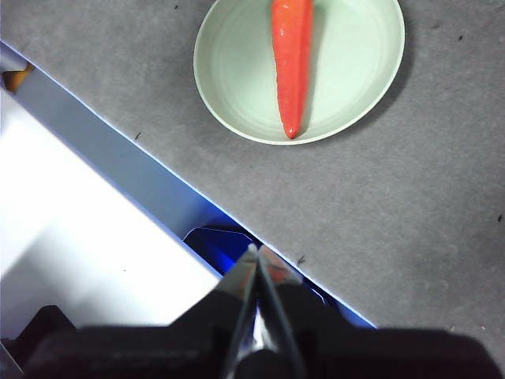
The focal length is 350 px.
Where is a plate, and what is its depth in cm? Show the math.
Pixel: (348, 88)
Opposite edges: (193, 72), (396, 72)
Size in pixels = 396 − 193 = 203 px
Actual size ≈ 19.2 cm
Depth = focal length × actual size ÷ size in pixels = 350 × 19.2 ÷ 203 = 33.1 cm
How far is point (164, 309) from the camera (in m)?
0.34
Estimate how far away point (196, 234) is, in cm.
100.0
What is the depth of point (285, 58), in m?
0.34
